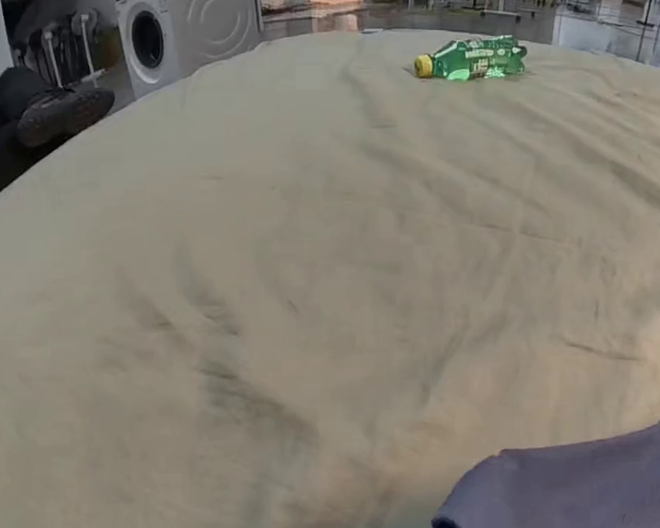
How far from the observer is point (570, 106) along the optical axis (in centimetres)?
42.0

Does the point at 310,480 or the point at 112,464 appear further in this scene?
the point at 112,464

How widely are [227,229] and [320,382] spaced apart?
0.490 ft

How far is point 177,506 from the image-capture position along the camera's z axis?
14.7 centimetres

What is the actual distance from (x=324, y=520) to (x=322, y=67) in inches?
25.77

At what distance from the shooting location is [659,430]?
0.379 feet

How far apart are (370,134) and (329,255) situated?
0.589ft

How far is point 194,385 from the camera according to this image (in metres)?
0.191

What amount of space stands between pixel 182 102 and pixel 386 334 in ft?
1.924

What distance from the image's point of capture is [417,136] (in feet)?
1.206

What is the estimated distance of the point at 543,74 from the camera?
21.36 inches

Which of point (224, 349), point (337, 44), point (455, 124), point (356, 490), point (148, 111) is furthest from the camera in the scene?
point (337, 44)

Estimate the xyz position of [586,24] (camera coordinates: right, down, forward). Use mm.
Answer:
(2664, -3045, 4169)

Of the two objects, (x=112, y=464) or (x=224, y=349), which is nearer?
(x=112, y=464)

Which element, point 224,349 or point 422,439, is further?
point 224,349

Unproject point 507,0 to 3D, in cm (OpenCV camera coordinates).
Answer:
(177.2, -329.5, 447.7)

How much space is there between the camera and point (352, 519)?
0.129m

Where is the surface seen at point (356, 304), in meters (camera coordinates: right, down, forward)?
(0.012, 0.019, 0.210)

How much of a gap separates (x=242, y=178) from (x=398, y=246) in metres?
0.166

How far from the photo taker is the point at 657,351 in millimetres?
151

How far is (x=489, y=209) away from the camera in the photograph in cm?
25.8

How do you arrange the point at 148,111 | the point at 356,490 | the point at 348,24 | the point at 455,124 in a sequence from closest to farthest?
the point at 356,490 < the point at 455,124 < the point at 148,111 < the point at 348,24

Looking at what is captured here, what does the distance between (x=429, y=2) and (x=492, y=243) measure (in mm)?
6213
